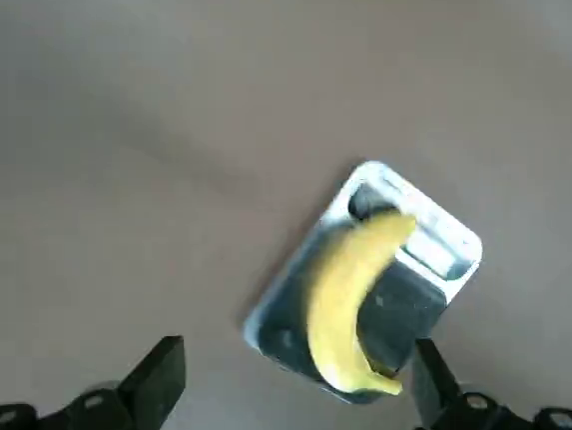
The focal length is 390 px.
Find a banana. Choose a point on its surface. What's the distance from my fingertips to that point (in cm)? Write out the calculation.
Where the fingertips would meet: pixel (300, 343), depth ≈ 15.6 cm
Banana: pixel (357, 257), depth ≈ 32.8 cm
Ahead = object depth − fingertip depth = 32.8 − 15.6 = 17.2 cm
Right of the fingertips ≈ 3.9 cm
Down from the fingertips ≈ -1.7 cm
Straight-line distance = √(ahead² + right² + down²) = √(17.2² + 3.9² + (-1.7)²) = 17.7 cm
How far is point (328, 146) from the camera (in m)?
0.342
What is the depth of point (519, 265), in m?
0.385
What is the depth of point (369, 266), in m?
0.328
